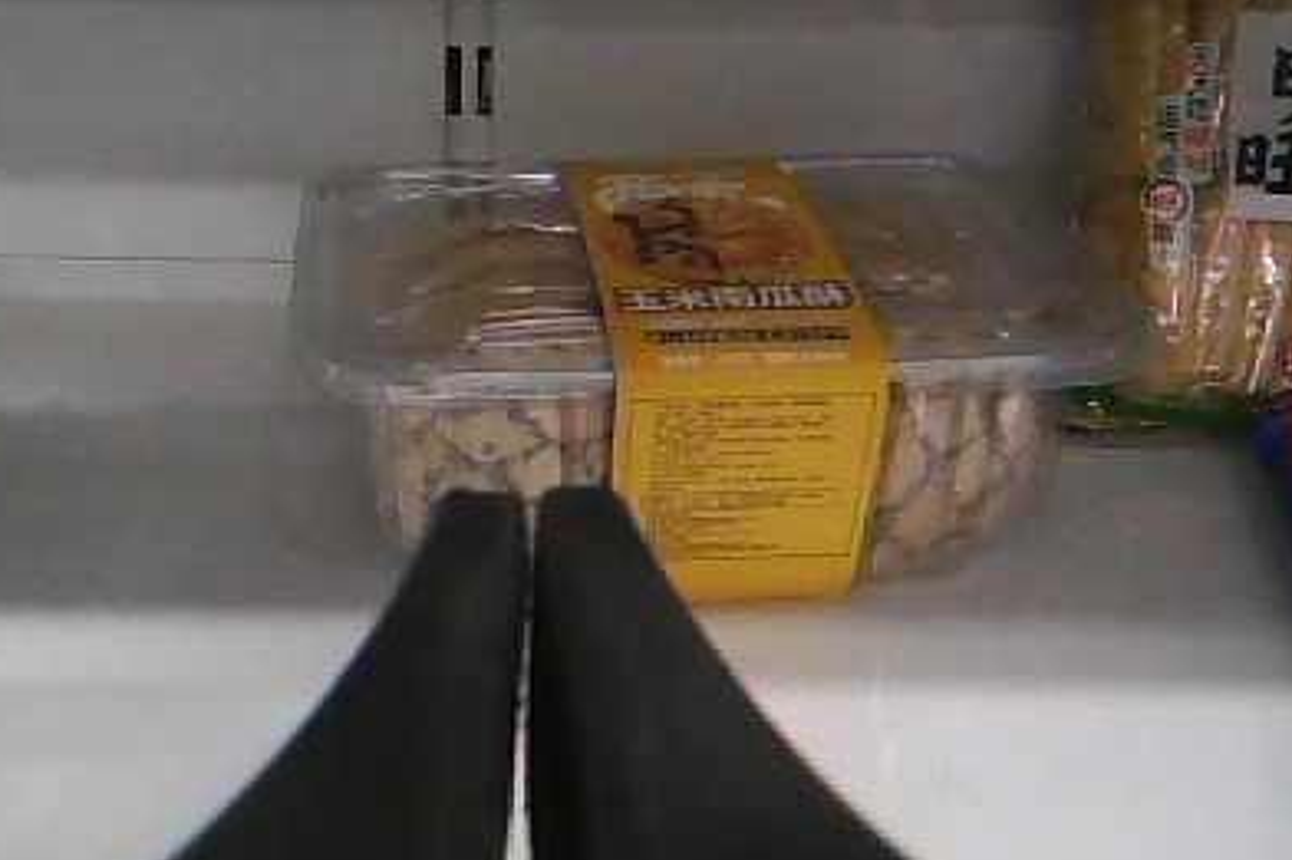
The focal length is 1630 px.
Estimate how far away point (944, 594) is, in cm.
48.3
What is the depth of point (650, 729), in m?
0.084
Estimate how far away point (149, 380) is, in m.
0.605
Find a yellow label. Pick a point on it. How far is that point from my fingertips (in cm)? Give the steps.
Where the fingertips would meet: pixel (532, 614), depth ≈ 12.0 cm
Yellow label: pixel (749, 344), depth ≈ 43.4 cm
Forward = object depth − fingertip depth = 43.4 − 12.0 = 31.4 cm
Right of the fingertips ≈ 5.8 cm
Down from the fingertips ≈ 0.7 cm
Total distance = √(forward² + right² + down²) = √(31.4² + 5.8² + 0.7²) = 31.9 cm
